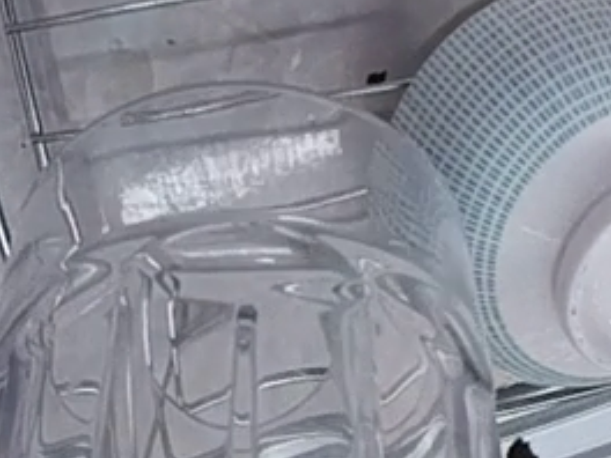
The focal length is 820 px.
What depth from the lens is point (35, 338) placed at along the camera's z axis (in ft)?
0.278

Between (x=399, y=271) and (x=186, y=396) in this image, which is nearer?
(x=186, y=396)

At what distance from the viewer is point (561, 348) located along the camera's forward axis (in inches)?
7.25

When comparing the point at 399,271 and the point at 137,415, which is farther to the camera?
the point at 399,271

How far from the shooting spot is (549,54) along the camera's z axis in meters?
0.176

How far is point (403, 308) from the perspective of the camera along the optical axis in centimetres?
9.4

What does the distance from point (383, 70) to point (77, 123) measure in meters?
0.089

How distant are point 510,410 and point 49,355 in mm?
240

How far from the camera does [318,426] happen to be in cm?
7.8

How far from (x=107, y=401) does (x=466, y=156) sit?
122 mm

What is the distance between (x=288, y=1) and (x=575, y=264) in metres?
0.107

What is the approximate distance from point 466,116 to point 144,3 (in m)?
0.084

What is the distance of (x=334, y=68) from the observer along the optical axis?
0.228 m

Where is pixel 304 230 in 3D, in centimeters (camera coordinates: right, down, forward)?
(0.0, 0.0, 9.8)

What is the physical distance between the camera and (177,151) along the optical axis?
0.350 feet

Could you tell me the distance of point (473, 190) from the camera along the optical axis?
0.180 meters

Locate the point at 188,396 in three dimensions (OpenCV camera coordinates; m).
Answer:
(-0.011, 0.016, 0.078)

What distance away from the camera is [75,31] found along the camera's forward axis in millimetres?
215

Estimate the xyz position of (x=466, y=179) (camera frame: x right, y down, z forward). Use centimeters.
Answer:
(3.6, -1.1, 18.1)

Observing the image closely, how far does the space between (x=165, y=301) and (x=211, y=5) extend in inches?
5.86
